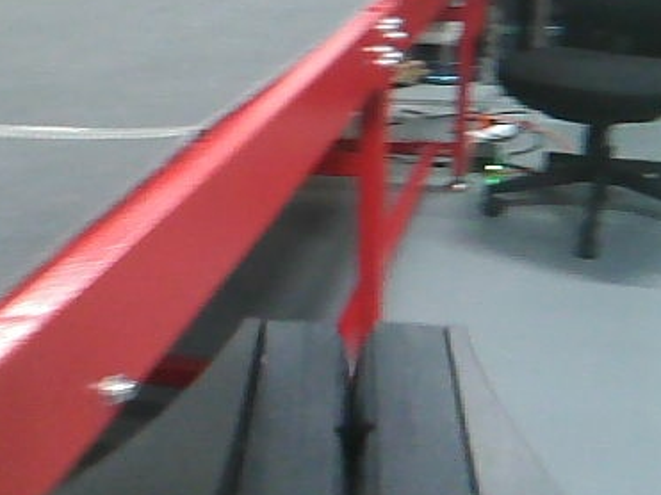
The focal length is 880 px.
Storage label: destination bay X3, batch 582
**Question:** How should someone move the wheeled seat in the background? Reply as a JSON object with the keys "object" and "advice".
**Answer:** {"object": "black swivel chair", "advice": "Roll it slowly on its casters and keep them clear of the cables on the floor."}

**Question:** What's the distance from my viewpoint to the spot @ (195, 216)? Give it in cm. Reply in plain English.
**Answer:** Approximately 65cm.

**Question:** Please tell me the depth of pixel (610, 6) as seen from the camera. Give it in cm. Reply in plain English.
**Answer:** Approximately 245cm.

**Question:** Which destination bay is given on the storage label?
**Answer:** Bay X3

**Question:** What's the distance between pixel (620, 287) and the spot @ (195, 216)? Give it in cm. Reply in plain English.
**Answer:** Approximately 171cm.

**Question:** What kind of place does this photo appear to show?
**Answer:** It looks like an indoor workspace or lab with a smooth grey floor.

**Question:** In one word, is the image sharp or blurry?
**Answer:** Blurry

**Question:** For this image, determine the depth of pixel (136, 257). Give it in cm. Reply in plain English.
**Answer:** Looks like 54cm.

